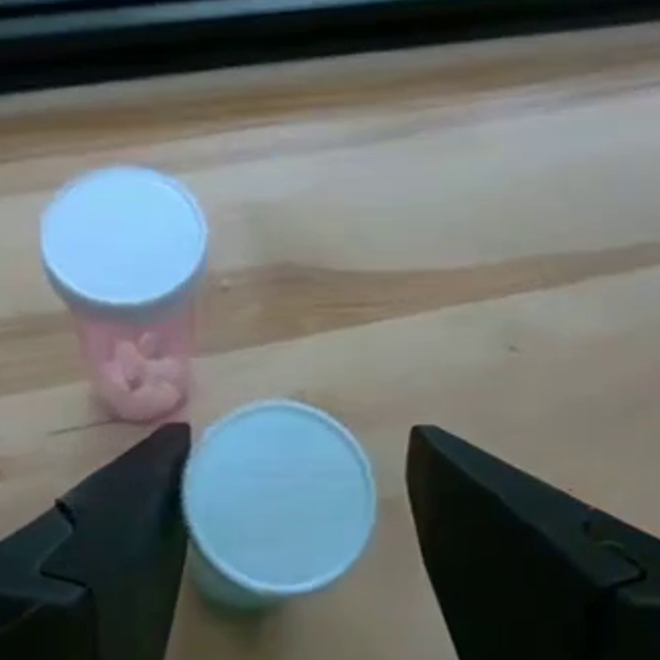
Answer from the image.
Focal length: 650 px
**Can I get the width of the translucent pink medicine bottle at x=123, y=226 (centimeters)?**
I'd say 2.0 cm.

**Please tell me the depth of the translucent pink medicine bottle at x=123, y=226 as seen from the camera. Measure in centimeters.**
9.9 cm or so.

